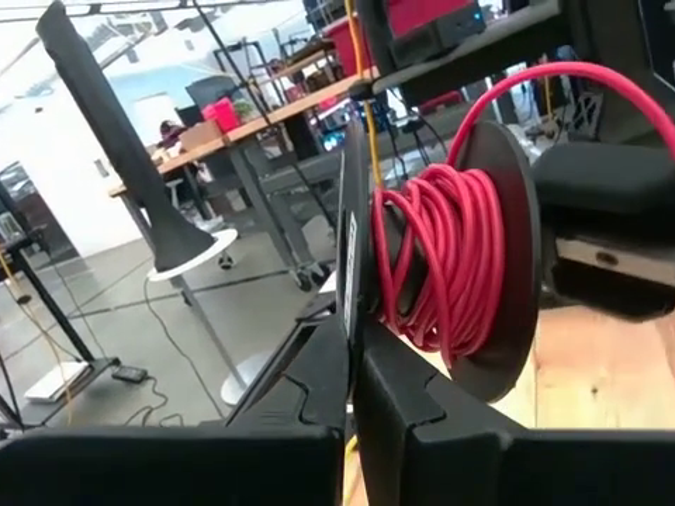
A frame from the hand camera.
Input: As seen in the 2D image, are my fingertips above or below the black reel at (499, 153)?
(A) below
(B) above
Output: (A)
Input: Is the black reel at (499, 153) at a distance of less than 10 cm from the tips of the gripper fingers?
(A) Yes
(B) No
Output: (A)
